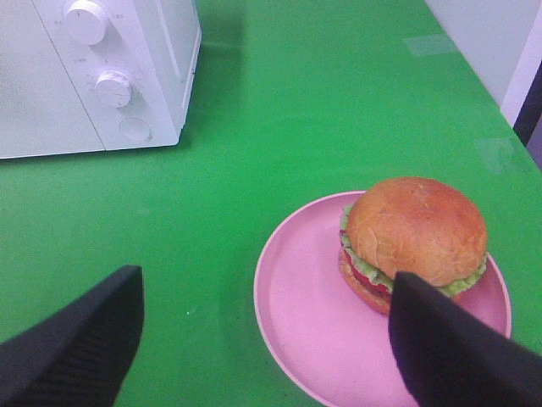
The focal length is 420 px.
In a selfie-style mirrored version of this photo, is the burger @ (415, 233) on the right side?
No

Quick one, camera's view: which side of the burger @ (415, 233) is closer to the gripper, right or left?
Left

